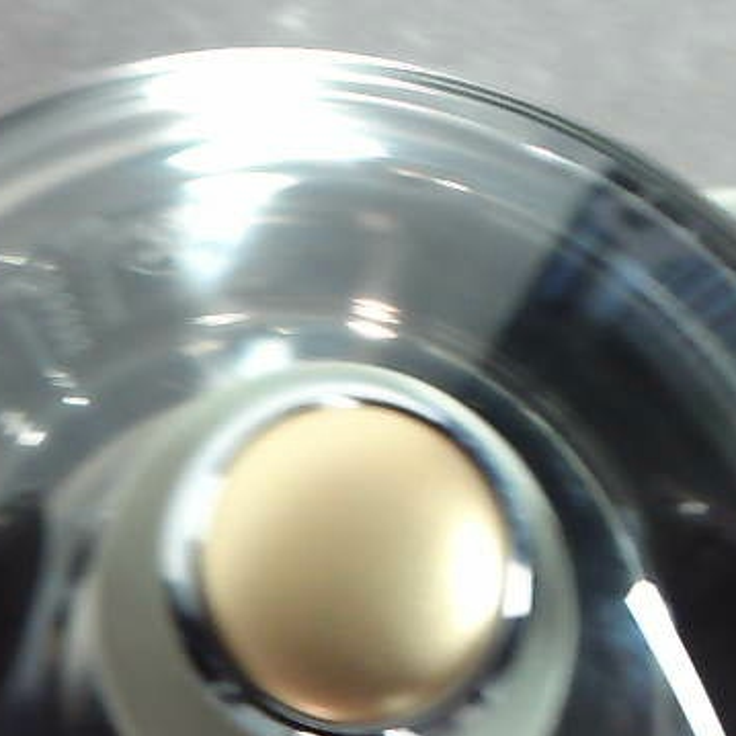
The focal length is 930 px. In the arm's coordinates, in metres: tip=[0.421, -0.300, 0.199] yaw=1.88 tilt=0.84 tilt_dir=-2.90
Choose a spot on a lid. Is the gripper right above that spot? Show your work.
Lid: at (234, 265)
Spot straight below the gripper: (346, 515)
Gap right in the picture ≈ -0.021 m
Gap up in the picture ≈ 0.074 m
Picture right, in the arm's axes = (cos(yaw), sin(yaw)) = (cos(1.88), sin(1.88)) = (-0.304, 0.953)
Picture up, in the arm's axes = (-sin(yaw), cos(yaw)) = (-0.953, -0.304)
Move = gap right · picture right + gap up · picture up = -0.021 · (-0.304, 0.953) + 0.074 · (-0.953, -0.304) = (-0.064, -0.043) m
Target = tip + move = (0.421, -0.300) + (-0.064, -0.043) = (0.357, -0.343) m
Length of the move = √((-0.064)² + (-0.043)²) = 0.077 m
Lined up (within 0.02 m)? 0.077 ≥ 0.02, so no
